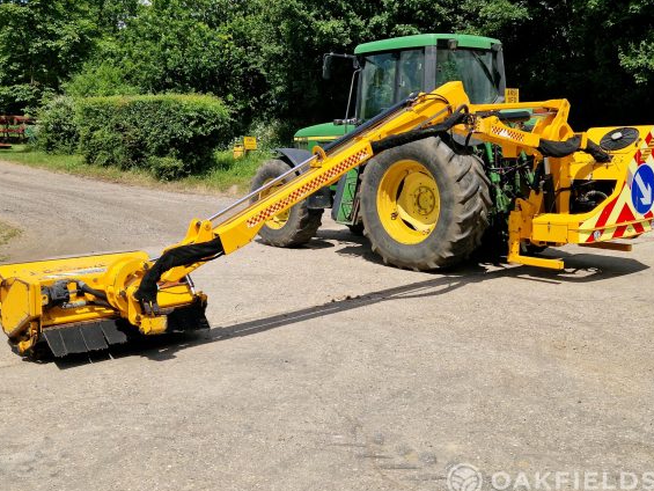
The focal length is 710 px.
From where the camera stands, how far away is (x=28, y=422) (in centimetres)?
406

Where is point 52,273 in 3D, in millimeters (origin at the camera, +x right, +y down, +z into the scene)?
(-2074, 214, 5363)

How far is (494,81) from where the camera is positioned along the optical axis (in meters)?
9.26

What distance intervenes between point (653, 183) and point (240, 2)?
905 inches

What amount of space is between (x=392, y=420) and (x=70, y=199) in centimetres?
1262

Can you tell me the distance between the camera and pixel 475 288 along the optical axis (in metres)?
7.19

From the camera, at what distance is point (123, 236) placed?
37.1ft

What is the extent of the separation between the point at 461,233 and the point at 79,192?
1138 centimetres

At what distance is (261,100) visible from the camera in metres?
25.7

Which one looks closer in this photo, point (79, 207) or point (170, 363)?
point (170, 363)

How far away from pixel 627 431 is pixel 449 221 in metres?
3.81

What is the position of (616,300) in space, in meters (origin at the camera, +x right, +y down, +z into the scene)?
(2.67, 0.51, 6.60)

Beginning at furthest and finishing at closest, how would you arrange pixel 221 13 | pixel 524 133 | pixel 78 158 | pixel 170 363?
pixel 221 13, pixel 78 158, pixel 524 133, pixel 170 363

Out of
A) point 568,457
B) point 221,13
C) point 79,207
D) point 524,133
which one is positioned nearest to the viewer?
point 568,457

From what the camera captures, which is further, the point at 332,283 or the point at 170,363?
the point at 332,283

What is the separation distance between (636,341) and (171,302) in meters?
3.53

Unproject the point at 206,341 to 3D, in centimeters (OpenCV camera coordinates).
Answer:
(-96, 76, 569)

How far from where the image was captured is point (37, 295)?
488 centimetres

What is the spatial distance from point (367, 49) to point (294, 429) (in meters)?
6.43

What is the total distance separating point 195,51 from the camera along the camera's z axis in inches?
927

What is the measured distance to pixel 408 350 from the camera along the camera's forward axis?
528cm

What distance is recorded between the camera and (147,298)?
4983 mm
